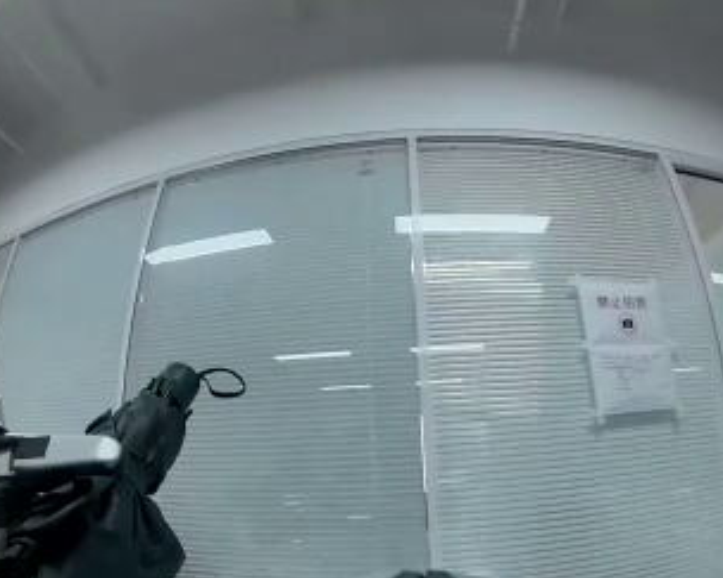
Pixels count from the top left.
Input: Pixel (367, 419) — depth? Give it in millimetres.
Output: 1025 mm
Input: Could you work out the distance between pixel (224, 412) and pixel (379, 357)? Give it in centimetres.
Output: 54 cm
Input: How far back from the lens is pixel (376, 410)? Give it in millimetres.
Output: 1033 mm
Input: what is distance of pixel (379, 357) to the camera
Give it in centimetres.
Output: 110 cm
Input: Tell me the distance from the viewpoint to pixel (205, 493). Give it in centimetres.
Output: 100 cm
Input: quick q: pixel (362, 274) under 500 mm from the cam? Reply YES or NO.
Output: NO
